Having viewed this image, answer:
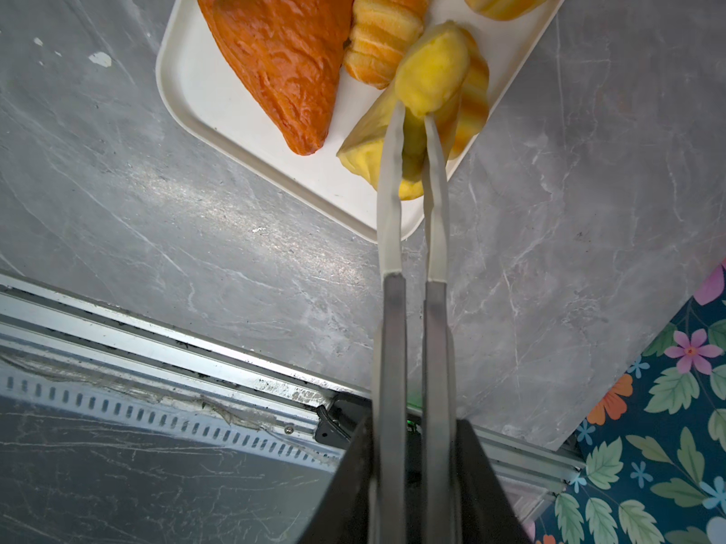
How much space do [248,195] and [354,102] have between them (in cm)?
11.8

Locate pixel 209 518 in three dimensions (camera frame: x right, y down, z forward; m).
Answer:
(-0.195, 0.301, 0.444)

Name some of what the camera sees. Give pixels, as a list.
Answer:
- yellow bun (431, 66)

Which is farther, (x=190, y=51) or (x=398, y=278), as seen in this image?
(x=190, y=51)

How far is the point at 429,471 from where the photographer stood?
72 millimetres

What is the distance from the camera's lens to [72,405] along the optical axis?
0.365 meters

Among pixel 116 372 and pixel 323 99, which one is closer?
pixel 323 99

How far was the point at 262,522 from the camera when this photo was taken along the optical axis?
0.452 m

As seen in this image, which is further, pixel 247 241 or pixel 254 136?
pixel 247 241

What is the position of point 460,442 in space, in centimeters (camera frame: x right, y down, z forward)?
(2.6, 4.3, 8.0)

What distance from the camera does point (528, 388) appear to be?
38.0 cm

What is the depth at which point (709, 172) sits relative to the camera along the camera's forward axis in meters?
0.264

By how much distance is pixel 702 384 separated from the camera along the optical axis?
13.11 inches

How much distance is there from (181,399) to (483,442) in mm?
376

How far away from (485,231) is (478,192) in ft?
0.129

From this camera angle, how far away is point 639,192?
0.901 ft

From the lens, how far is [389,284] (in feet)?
0.319

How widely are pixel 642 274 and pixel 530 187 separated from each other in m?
0.187
